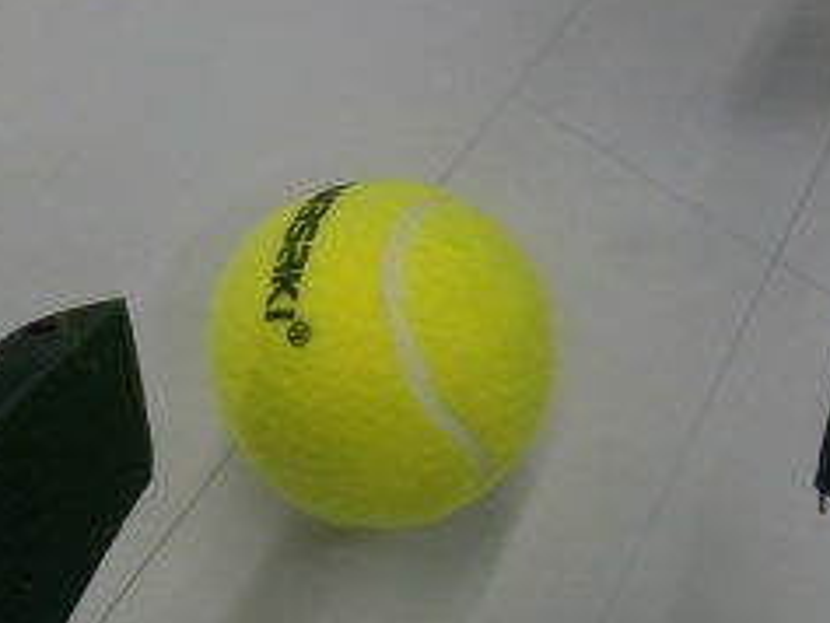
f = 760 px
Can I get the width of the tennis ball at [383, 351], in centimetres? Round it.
About 6 centimetres
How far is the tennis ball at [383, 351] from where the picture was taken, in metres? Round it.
About 0.12 metres
